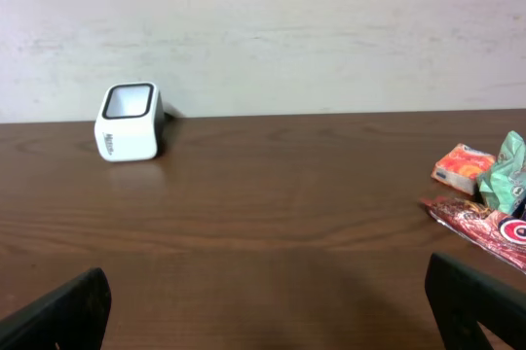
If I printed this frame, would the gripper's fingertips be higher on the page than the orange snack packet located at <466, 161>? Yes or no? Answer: no
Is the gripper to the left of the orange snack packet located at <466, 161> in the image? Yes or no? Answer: yes
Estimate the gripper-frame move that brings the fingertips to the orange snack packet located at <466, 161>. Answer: right 25.7 cm, down 7.8 cm, forward 29.2 cm
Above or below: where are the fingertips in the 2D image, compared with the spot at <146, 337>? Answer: above
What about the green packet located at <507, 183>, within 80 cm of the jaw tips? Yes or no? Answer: yes
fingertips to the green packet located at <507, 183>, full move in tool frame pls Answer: right 26.1 cm, down 7.5 cm, forward 22.6 cm
